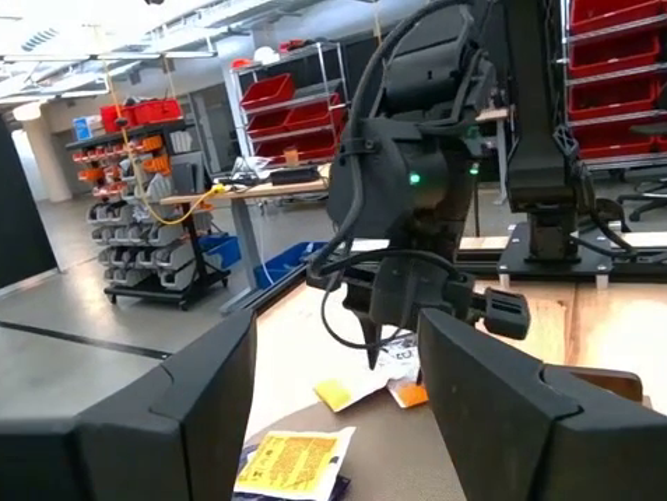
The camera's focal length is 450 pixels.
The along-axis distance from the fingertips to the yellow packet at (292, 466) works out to 6in.
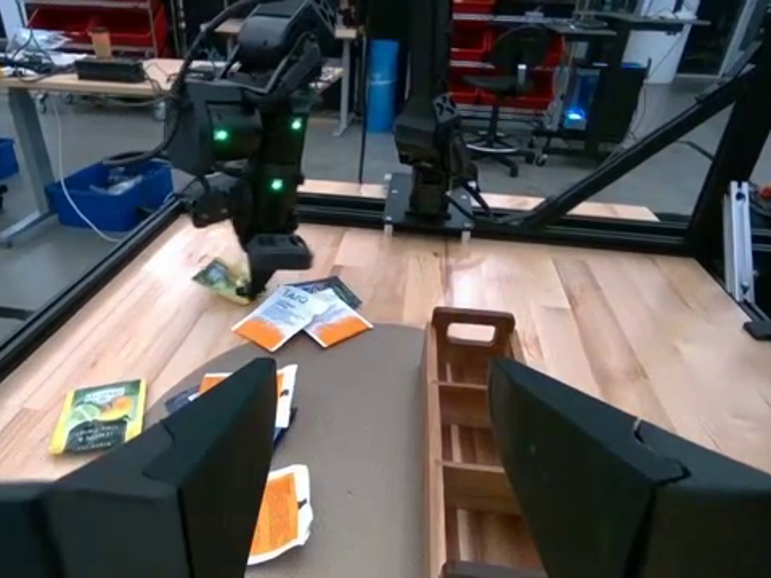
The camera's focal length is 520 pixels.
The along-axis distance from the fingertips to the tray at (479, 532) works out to 7in.
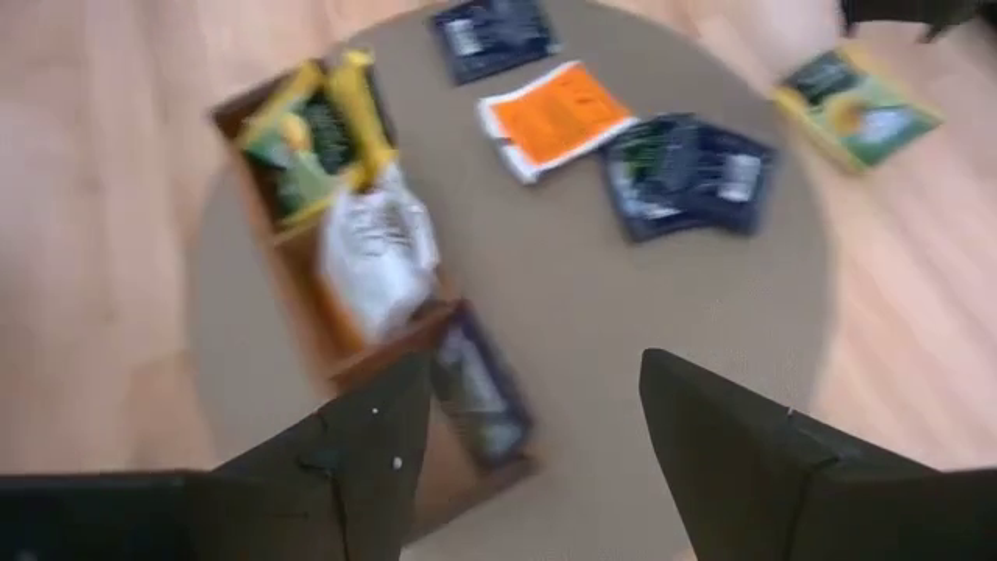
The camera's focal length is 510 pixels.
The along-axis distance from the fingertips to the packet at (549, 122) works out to 9in.
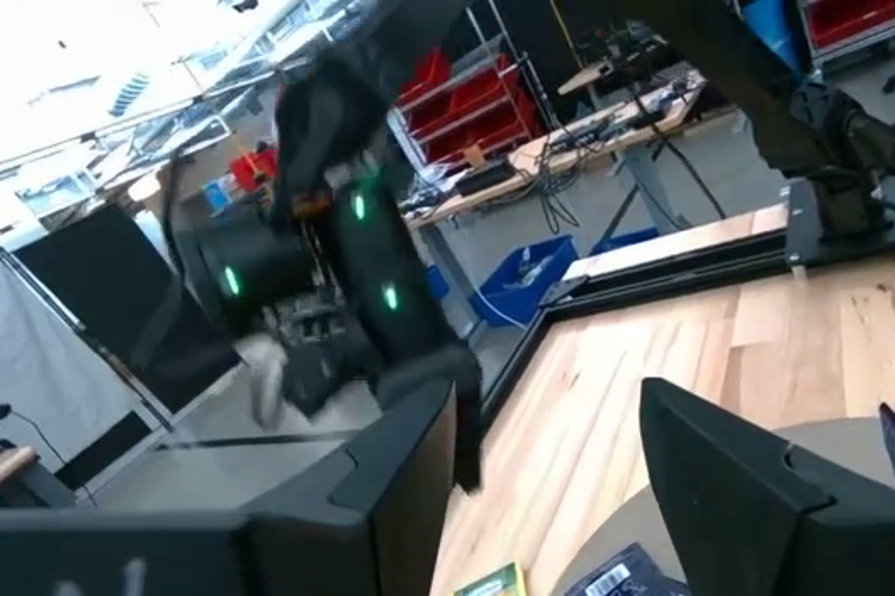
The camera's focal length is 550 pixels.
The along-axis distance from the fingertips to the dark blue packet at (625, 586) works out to 7in.
